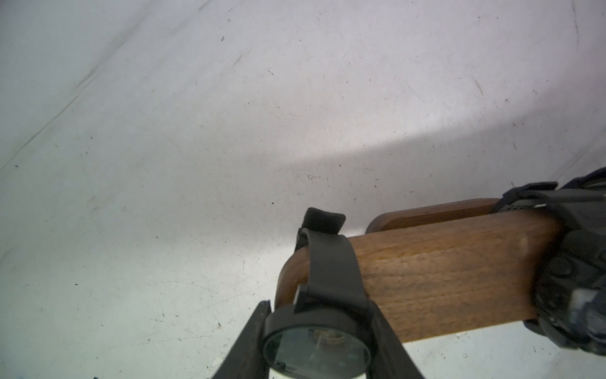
Tell me how to nudge the arm so it's aiming right at the brown wooden stand located at (447,274). (Unit: centimeters) Count right and down as positive. [+6, -1]
Distance from the jaw tips to the brown wooden stand located at (447,274) along the approach axis? (Unit: centimeters) 1
